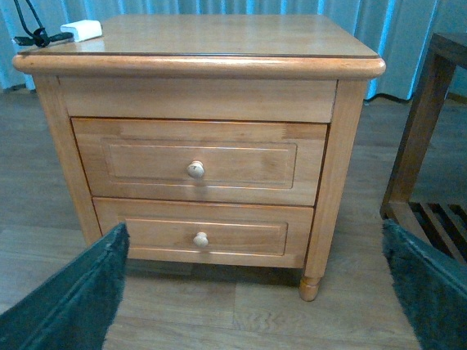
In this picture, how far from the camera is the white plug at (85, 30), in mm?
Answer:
Approximately 485 mm.
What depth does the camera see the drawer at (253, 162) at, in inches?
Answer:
Approximately 19.2 in.
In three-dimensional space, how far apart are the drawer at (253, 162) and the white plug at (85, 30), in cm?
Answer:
Approximately 32.1 cm.
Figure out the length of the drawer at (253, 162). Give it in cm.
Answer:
Approximately 36.7 cm.
